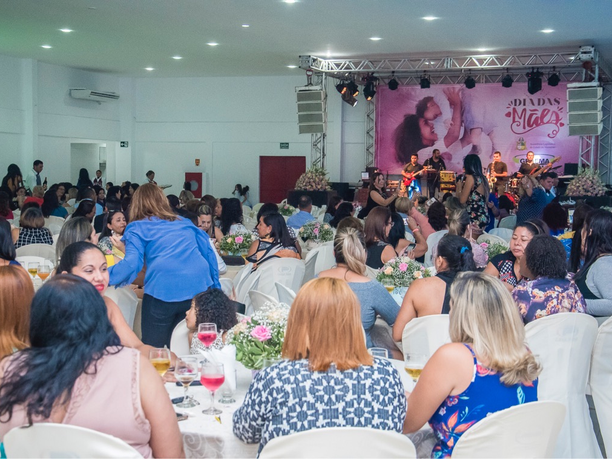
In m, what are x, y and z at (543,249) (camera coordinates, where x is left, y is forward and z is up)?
(-1.30, 4.01, -0.11)

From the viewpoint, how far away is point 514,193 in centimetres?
1713

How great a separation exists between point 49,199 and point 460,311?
800cm

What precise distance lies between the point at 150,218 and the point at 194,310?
1048 mm

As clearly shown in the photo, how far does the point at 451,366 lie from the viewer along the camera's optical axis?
2.62 m

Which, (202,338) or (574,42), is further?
(574,42)

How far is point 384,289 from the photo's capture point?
4.51 m

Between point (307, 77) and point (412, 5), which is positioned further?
point (307, 77)

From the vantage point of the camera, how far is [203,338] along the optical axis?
3.14m

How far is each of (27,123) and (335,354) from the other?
54.0 ft

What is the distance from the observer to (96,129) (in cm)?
1960

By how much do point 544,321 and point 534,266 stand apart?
1.12ft

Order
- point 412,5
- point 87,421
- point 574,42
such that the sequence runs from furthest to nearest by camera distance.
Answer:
point 574,42
point 412,5
point 87,421

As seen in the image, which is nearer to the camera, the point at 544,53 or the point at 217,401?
the point at 217,401

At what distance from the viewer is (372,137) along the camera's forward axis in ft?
63.2

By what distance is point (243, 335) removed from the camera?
2945 mm

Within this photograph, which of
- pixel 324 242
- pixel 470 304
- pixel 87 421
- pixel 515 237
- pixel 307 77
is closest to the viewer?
pixel 87 421

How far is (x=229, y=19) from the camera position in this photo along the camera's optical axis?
12.1 metres

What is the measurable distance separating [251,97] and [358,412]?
60.0 ft

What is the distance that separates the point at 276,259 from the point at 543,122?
44.8ft

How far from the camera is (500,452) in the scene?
8.21 feet

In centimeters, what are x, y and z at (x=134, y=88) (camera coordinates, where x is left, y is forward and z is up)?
(492, 2087, 405)

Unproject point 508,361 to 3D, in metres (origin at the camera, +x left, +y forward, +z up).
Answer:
(-0.72, 2.62, -0.47)
